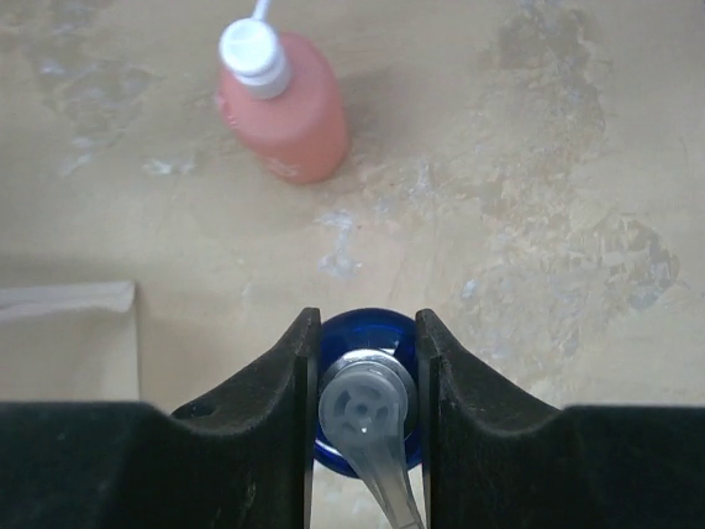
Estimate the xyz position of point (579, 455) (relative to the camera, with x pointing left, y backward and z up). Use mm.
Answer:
(-21, -43, -17)

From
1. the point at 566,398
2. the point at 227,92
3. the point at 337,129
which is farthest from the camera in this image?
the point at 566,398

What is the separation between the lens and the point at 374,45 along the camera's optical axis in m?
0.416

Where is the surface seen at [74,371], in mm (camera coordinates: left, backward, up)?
(236, -419, -91)

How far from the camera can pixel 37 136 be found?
43.0 centimetres

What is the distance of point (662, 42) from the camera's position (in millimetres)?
401

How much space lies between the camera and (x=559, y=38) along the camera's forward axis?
0.407m

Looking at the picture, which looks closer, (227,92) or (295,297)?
(227,92)

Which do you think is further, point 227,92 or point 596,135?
point 596,135

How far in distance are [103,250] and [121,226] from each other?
0.026 m

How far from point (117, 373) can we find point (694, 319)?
490mm

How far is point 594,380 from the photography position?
393mm

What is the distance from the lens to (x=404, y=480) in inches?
5.10

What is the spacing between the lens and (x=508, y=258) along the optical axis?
0.401m

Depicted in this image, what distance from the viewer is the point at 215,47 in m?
0.424

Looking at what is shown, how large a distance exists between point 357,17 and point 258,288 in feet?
0.812

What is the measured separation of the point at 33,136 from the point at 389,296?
1.109ft

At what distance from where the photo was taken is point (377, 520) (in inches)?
15.72

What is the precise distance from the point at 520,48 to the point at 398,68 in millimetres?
106

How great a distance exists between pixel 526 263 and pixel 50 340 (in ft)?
1.345

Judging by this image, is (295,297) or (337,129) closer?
(337,129)

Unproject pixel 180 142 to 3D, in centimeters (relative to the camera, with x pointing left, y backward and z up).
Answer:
(14.7, -42.2, 10.4)

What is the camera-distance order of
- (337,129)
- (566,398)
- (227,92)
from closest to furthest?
1. (227,92)
2. (337,129)
3. (566,398)
